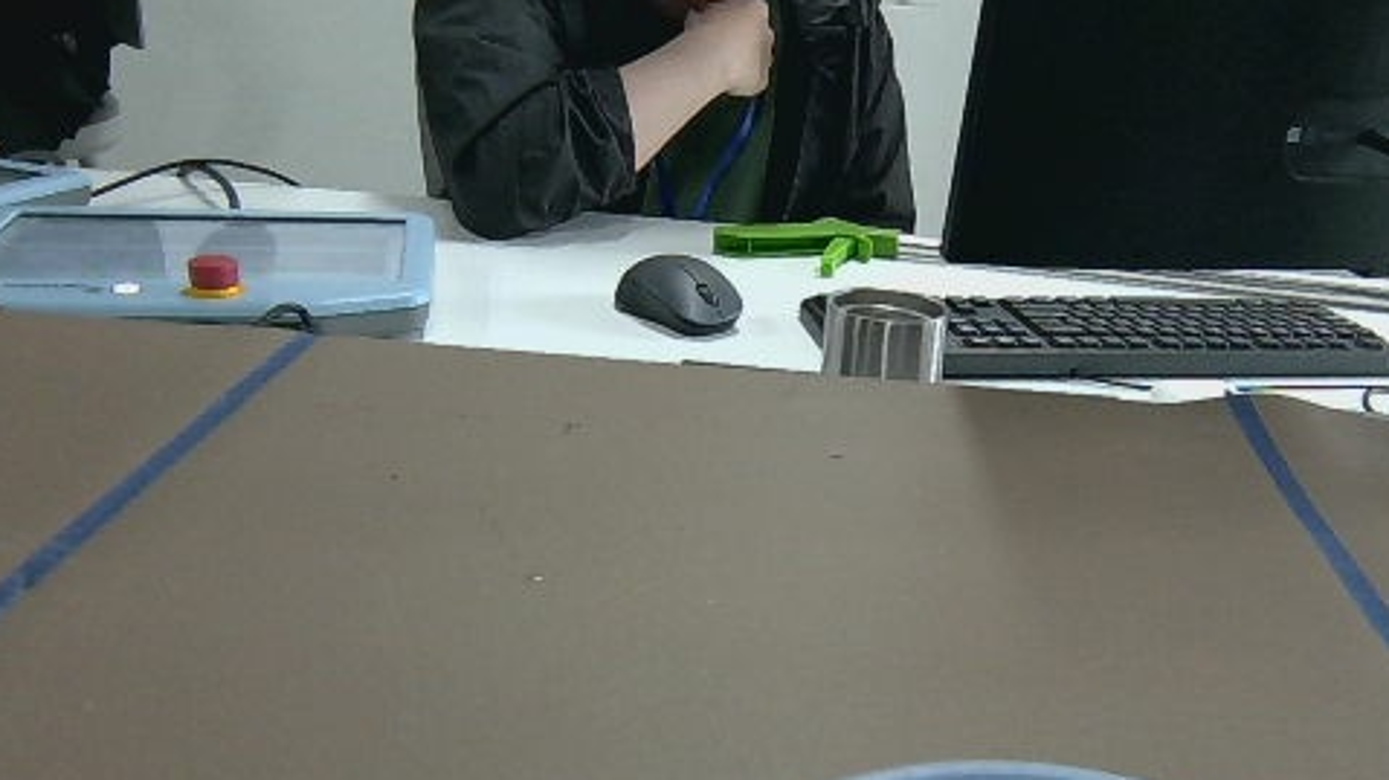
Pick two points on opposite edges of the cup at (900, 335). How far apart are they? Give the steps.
Real size ≈ 5.5 cm
Edges: (824, 329), (942, 339)
Apparent size = √((942 − 824)² + (339 − 329)²) = 118 px
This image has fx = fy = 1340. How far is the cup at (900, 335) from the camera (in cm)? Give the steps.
Depth = focal length × real size / apparent size = 1340 × 5.5 / 118 = 62.5 cm
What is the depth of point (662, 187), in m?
1.287
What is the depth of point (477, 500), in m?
0.444
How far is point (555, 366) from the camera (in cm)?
56.1
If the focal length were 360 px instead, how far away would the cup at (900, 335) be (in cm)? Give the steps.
Depth = focal length × real size / apparent size = 360 × 5.5 / 118 = 16.8 cm
